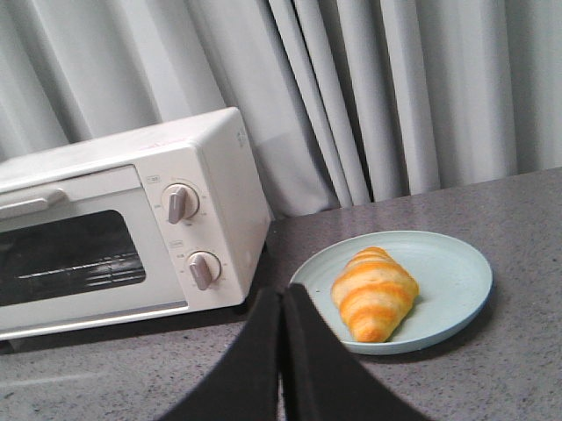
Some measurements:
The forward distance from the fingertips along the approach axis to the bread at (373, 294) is 23.7 cm.
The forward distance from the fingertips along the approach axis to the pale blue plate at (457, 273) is 29.0 cm.
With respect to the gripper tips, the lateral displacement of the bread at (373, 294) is 8.4 cm to the right.
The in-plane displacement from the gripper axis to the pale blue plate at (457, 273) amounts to 18.1 cm to the right and 15.5 cm down.
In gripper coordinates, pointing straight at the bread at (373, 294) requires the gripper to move down.
